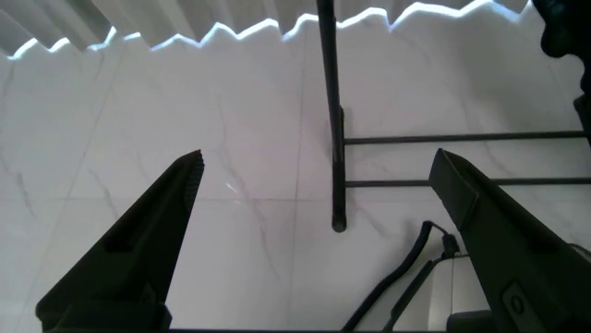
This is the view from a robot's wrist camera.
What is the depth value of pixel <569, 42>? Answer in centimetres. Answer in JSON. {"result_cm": 53.6}
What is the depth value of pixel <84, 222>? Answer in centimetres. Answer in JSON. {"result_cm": 93.8}
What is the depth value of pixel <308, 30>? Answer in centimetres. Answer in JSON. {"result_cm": 114.8}
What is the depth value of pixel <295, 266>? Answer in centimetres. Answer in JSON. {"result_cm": 80.8}
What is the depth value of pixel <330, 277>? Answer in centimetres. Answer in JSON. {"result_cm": 78.7}
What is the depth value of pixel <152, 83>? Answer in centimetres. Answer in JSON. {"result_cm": 114.7}
